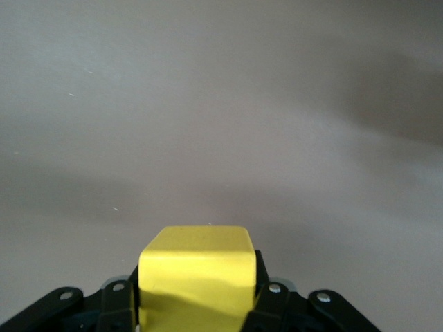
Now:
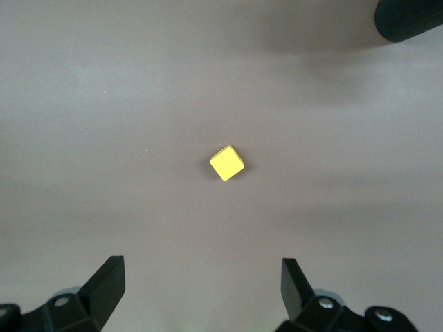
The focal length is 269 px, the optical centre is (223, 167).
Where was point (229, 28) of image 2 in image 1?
[303, 65]
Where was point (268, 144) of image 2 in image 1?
[302, 248]
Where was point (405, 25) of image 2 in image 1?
out of view
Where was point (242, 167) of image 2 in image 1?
hidden
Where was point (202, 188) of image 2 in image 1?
hidden
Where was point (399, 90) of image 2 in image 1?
out of view
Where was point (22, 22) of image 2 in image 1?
out of view
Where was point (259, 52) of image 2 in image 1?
[333, 115]
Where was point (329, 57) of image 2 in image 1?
[422, 152]
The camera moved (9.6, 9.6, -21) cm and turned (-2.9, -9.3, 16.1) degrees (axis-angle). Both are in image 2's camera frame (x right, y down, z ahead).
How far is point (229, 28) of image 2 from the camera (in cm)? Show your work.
Same point in image 1: (303, 65)
Lens distortion: small
With the camera's turn undone = (303, 65) rotated by (2.9, 9.3, -16.1) degrees = (318, 17)
Disparity in x = 318 - 229 = 89 px
Pixels from centre = 318 - 223 = 95 px
Depth = (focal length * move right - pixels from centre * move ahead) / disparity = (269 * 9.6 - 95 * (-21)) / 89 = (2582.4 - (-1995)) / 89 = 4577.4 / 89 = 51.4 cm
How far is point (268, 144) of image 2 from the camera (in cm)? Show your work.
Same point in image 1: (302, 248)
Lens distortion: small
With the camera's turn undone = (302, 248) rotated by (2.9, 9.3, -16.1) degrees = (370, 206)
Disparity in x = 370 - 268 = 102 px
Pixels from centre = 370 - 223 = 147 px
Depth = (focal length * move right - pixels from centre * move ahead) / disparity = (269 * 9.6 - 147 * (-21)) / 102 = (2582.4 - (-3087)) / 102 = 5669.4 / 102 = 55.6 cm
